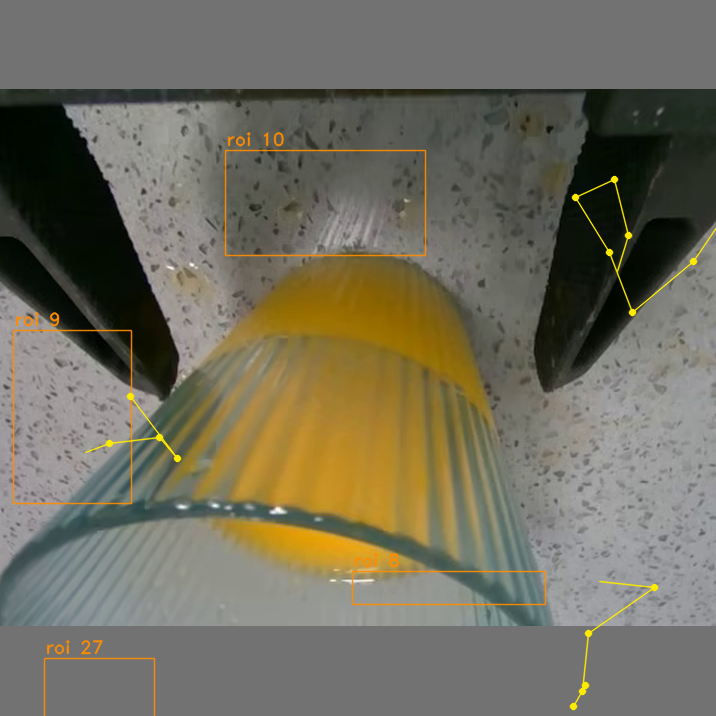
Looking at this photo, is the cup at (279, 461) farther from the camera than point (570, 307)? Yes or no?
no
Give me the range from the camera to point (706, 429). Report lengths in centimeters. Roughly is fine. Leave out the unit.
16
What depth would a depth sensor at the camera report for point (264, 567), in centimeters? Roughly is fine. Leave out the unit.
13
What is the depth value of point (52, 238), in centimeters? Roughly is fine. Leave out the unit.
8
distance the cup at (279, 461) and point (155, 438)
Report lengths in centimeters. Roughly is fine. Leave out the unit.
2
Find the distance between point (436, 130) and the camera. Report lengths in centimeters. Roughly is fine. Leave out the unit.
13
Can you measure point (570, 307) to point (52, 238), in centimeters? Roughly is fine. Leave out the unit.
9
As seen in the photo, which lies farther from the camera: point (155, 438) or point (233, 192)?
point (233, 192)
